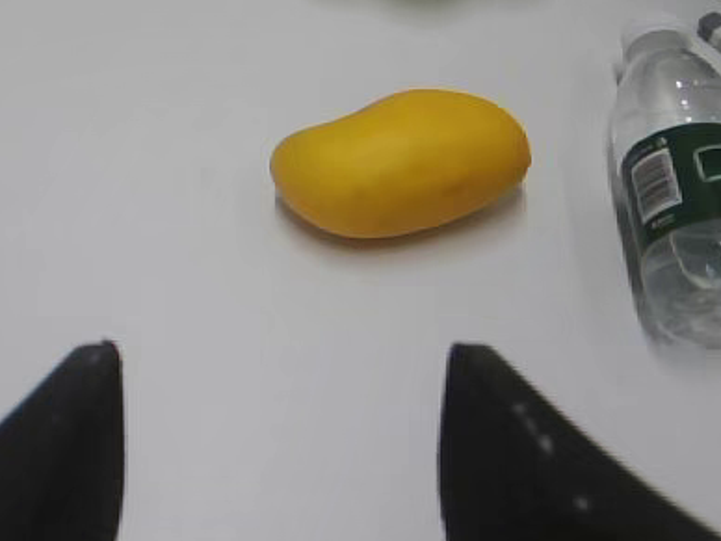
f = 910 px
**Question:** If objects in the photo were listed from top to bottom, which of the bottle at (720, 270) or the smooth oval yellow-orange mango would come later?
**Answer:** the bottle

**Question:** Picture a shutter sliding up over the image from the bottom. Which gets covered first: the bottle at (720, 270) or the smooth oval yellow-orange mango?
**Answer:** the bottle

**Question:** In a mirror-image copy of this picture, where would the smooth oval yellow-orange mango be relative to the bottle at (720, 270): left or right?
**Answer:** right

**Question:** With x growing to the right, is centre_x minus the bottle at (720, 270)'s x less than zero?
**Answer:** yes

